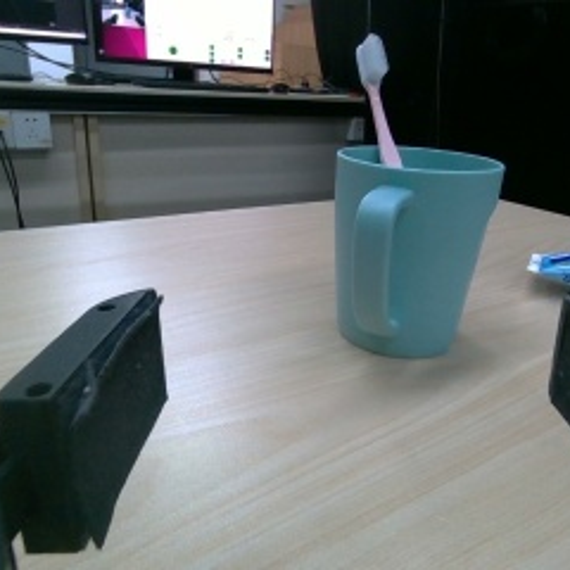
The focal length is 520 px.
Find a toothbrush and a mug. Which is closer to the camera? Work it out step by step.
Toothbrush: at (371, 53), depth ≈ 30.7 cm
Mug: at (412, 210), depth ≈ 23.6 cm
Compare the depths: 23.6 < 30.7
Closer: mug
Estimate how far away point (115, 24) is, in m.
1.54
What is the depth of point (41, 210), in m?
1.33
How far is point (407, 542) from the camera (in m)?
0.16
